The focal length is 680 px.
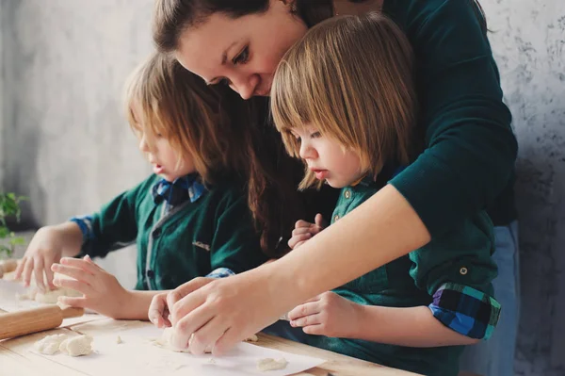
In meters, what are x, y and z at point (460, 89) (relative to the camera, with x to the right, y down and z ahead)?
(0.27, -0.15, 1.02)

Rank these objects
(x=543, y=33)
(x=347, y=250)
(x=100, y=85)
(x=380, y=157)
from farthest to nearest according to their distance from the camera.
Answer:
(x=100, y=85) → (x=543, y=33) → (x=380, y=157) → (x=347, y=250)

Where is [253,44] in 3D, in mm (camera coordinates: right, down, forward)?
(-49, -243, 1149)

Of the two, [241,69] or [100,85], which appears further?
[100,85]

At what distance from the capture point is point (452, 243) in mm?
988

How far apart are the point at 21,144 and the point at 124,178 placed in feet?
2.28

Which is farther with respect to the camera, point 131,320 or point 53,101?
point 53,101

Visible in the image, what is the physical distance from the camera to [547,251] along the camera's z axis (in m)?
1.32

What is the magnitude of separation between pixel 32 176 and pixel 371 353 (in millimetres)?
2060

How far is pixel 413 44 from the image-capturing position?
1.14 metres

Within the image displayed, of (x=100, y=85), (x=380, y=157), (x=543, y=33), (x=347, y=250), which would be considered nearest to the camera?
(x=347, y=250)

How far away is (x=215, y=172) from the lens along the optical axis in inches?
57.2

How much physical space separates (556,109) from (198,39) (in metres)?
0.68

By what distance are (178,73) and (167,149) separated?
0.53 feet

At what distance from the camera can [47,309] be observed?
1.10 metres

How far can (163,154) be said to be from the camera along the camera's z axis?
1.43m

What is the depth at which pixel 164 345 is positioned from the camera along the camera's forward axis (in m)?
1.01

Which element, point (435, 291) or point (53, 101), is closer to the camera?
point (435, 291)

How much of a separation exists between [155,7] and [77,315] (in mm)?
557

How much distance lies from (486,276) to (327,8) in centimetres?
56

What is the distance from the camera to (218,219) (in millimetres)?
1401

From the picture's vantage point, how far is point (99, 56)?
2400mm

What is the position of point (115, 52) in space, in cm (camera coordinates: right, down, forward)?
(-57, -46, 232)
